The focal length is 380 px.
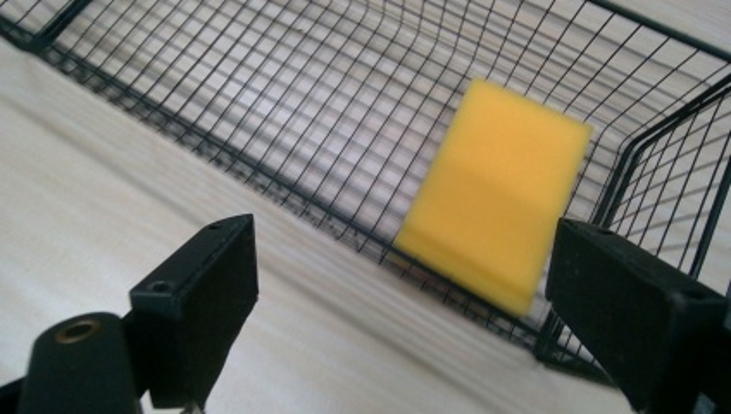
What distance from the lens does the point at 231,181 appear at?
0.728 ft

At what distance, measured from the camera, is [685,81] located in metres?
0.237

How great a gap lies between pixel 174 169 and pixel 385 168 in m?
0.126

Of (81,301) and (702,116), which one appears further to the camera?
(702,116)

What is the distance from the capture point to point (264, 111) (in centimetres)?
23.4

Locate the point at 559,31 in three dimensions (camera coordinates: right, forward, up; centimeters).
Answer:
(12.9, 24.6, 11.6)

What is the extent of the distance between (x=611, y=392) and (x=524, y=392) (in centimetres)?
4.3

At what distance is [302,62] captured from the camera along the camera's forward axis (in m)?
0.243

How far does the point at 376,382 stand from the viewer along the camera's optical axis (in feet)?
0.627

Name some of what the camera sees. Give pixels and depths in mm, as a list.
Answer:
- sponge (499, 192): 184 mm

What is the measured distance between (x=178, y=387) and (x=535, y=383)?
0.182 metres

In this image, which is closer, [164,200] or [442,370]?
[442,370]

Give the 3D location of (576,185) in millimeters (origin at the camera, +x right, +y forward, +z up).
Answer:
(125, 220, 13)

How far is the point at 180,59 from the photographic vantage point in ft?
0.807

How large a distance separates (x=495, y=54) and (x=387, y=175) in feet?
0.360

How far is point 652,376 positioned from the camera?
0.210ft

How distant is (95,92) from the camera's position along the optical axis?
24.0 cm
